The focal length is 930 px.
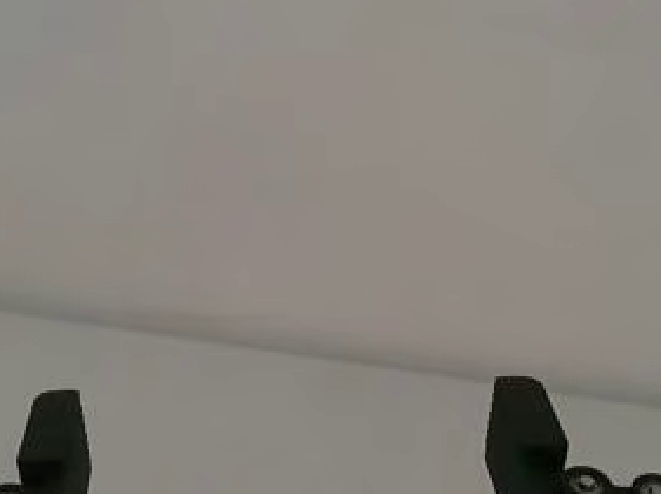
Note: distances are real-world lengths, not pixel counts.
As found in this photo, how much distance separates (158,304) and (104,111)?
0.355ft

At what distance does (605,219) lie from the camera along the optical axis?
1.421 feet

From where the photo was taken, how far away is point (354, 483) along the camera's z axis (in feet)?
1.30

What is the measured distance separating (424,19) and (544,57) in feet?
0.17

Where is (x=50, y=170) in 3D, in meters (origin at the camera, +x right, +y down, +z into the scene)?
(-0.143, -0.039, 0.467)

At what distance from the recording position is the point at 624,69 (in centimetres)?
40.5

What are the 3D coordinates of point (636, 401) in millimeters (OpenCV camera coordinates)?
(150, 77, 465)

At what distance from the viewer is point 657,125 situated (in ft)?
1.35

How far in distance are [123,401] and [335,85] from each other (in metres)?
0.18

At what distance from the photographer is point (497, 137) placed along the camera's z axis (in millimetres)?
425

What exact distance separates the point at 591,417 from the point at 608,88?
15.1cm

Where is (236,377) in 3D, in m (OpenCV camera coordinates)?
(-0.048, 0.066, 0.459)

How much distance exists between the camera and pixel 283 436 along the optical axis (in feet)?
1.39

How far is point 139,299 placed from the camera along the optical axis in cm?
49.4

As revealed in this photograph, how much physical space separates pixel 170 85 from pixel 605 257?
21.8 cm

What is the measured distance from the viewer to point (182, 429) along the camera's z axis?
424 millimetres

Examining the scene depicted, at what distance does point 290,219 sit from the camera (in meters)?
0.46

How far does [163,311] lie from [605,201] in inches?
9.06
